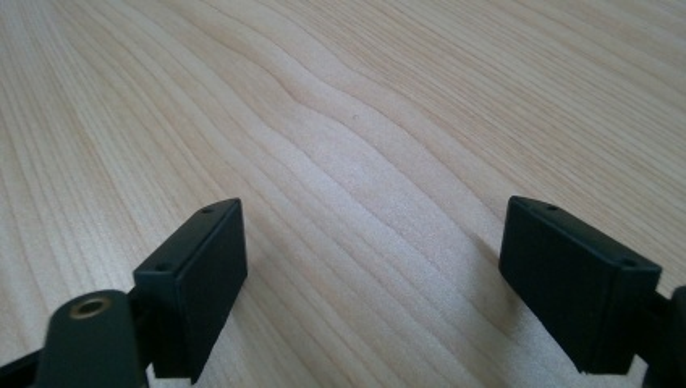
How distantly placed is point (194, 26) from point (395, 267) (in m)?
0.14

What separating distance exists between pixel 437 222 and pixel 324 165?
0.137 ft

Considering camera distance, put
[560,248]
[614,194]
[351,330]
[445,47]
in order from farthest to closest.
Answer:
[445,47], [614,194], [351,330], [560,248]

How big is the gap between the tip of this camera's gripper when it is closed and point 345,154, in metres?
0.02

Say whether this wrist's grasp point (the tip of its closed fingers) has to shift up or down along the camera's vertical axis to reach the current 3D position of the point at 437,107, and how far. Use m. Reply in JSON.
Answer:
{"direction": "up", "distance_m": 0.040}

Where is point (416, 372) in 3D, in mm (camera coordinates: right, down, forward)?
(19, 46, 90)

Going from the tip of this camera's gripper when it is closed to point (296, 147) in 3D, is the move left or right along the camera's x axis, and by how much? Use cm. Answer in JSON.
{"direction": "left", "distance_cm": 2.5}

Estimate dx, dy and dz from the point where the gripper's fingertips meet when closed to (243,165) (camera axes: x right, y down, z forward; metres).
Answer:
(-0.043, -0.016, 0.009)

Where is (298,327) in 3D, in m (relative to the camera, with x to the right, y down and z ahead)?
(-0.012, 0.036, 0.096)

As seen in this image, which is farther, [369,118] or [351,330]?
[369,118]

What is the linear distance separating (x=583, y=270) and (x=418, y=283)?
0.04m

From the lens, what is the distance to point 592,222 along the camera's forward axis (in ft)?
0.36

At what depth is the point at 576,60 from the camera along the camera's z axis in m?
0.15

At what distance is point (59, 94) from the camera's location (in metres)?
0.14

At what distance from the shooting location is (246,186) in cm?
11.7

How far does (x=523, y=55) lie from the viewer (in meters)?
0.15

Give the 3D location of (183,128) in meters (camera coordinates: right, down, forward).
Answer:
(-0.058, -0.024, 0.129)

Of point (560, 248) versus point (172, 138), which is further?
point (172, 138)

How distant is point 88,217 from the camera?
0.11 m

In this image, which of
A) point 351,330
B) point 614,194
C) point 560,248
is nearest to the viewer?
point 560,248

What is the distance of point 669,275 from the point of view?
4.02 inches

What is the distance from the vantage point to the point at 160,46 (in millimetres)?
151

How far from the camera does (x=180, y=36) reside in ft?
0.51

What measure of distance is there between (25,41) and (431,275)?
194 mm

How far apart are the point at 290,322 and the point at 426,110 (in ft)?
0.29

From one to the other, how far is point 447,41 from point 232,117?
0.320ft

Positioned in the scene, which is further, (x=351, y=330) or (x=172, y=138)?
(x=172, y=138)
